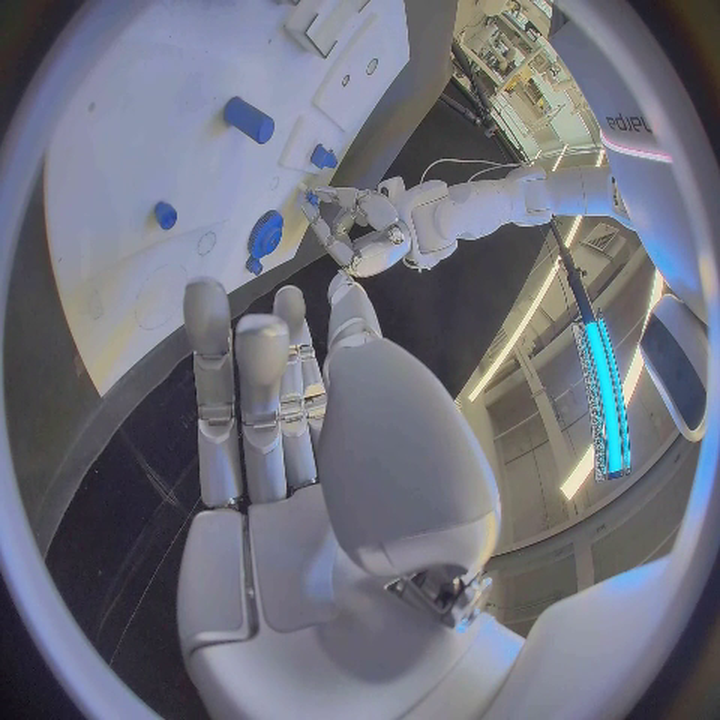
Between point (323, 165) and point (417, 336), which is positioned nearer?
point (323, 165)

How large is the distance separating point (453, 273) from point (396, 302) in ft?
1.061

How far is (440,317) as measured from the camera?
1010mm

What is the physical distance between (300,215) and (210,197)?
0.220m

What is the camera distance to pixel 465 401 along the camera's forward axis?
7.334 ft

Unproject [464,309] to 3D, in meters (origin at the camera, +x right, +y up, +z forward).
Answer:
(0.605, 0.214, 0.988)

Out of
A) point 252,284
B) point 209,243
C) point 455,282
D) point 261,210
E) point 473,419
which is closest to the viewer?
point 209,243

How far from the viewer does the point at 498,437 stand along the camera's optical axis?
2238 millimetres

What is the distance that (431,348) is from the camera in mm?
1069

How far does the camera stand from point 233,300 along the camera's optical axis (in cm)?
30.1

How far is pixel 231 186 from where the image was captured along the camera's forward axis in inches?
5.95

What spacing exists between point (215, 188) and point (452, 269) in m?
1.026

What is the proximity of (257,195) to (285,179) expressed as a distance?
0.049 metres

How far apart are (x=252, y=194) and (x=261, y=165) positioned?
30mm

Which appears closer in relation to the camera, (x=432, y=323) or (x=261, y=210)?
(x=261, y=210)

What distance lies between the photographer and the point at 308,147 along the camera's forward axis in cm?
19.8

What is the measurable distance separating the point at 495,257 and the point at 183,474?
1.636 m

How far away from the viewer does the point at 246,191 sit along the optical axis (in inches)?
6.87

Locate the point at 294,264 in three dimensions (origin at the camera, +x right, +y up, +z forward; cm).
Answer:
(-15.0, 19.6, 49.1)

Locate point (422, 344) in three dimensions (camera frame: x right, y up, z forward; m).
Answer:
(0.376, 0.064, 1.056)

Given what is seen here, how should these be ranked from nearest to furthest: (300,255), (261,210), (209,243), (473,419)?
(209,243)
(261,210)
(300,255)
(473,419)

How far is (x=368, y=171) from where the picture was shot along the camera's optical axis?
1.540ft

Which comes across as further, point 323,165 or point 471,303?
point 471,303
